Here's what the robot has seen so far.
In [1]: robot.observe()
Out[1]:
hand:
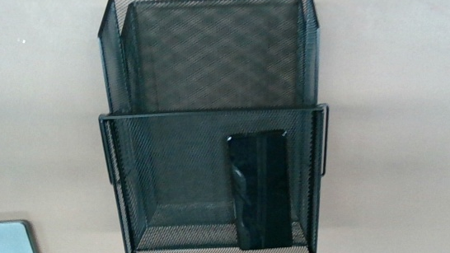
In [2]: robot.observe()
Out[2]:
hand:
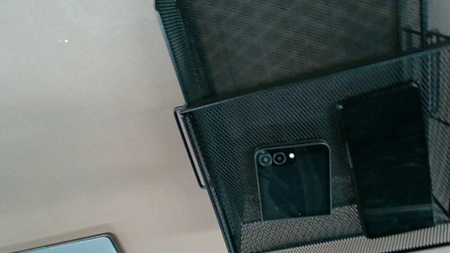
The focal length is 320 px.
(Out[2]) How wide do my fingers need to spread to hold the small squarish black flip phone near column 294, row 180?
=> 0.069 m
